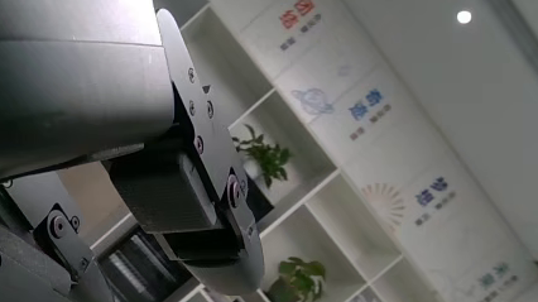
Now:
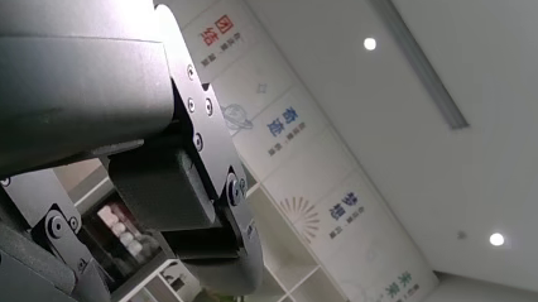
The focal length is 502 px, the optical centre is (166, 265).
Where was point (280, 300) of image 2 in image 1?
[361, 289]
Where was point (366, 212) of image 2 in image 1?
[458, 198]
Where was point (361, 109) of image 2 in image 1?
[453, 88]
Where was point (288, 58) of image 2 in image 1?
[373, 37]
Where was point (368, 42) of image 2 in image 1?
[461, 15]
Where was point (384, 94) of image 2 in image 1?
[480, 70]
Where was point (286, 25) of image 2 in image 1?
[370, 3]
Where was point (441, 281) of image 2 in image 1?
out of view
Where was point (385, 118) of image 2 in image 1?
[481, 96]
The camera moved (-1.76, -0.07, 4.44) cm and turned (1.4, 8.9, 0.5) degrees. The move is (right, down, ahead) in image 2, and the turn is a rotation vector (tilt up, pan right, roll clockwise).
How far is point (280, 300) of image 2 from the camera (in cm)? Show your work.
Same point in image 1: (361, 289)
Lens distortion: small
Corrected for the turn = (361, 289) rotated by (-1.4, -8.9, -0.5) degrees = (276, 299)
Parallax in x = 276 - 280 = -4 px, too small to triangulate
Depth ≈ 374.9 cm
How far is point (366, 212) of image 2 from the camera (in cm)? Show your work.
Same point in image 1: (458, 198)
Lens distortion: small
Corrected for the turn = (458, 198) rotated by (-1.4, -8.9, -0.5) degrees = (360, 213)
Parallax in x = 360 - 366 = -6 px, too small to triangulate
Depth ≈ 367.4 cm
